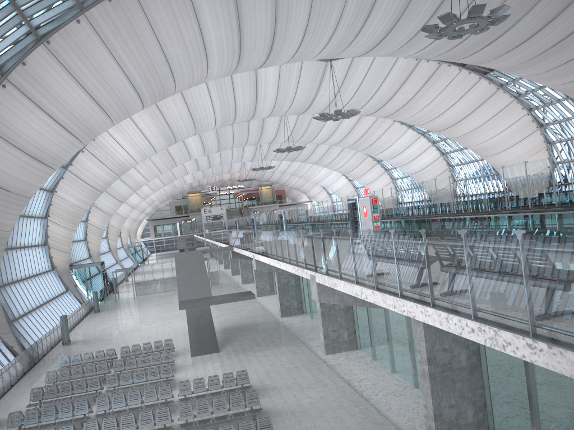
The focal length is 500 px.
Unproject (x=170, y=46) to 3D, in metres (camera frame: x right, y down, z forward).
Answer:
(-5.92, -8.56, 25.17)

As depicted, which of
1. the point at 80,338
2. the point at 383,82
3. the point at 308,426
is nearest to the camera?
the point at 308,426

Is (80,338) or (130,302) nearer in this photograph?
(80,338)

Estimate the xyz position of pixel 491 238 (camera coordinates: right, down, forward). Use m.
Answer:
(2.16, 0.25, 5.26)

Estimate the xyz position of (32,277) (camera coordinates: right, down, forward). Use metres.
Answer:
(-18.88, 4.67, 36.84)

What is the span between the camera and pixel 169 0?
901 inches

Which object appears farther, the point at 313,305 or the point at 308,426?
the point at 313,305

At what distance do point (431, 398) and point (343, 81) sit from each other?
36520mm

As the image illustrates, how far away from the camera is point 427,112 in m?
50.8

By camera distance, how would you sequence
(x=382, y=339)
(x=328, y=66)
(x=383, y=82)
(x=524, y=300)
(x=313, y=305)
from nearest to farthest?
1. (x=524, y=300)
2. (x=382, y=339)
3. (x=313, y=305)
4. (x=328, y=66)
5. (x=383, y=82)

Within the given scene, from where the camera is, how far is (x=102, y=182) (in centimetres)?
4428

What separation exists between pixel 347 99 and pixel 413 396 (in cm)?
3608

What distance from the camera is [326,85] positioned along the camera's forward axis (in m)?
45.4

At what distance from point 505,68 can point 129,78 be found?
1096 inches

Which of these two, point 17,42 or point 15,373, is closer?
point 17,42

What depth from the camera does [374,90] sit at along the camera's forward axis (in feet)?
155

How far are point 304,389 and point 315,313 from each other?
11.9m

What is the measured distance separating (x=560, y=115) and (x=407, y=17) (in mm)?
25653

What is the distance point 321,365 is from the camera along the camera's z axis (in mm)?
21055

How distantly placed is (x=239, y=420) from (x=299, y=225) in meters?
18.0

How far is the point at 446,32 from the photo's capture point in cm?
2347

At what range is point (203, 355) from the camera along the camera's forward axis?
24951 millimetres

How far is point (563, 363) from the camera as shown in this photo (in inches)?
176
